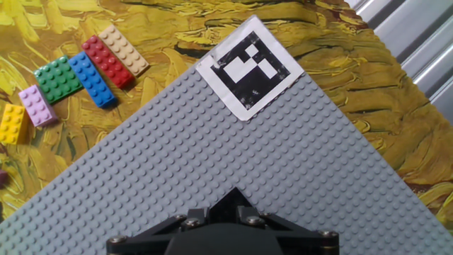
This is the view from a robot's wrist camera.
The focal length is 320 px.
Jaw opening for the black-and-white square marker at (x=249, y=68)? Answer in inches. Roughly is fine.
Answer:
Best guess: 3 in.
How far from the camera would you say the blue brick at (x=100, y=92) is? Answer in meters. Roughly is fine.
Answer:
That's 0.27 m.
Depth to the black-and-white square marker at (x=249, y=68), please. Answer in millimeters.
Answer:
Looks like 281 mm.
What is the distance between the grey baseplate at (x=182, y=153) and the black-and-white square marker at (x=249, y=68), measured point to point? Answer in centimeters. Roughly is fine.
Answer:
Roughly 9 cm.
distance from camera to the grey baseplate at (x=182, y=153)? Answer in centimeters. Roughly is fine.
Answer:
It's about 28 cm away.
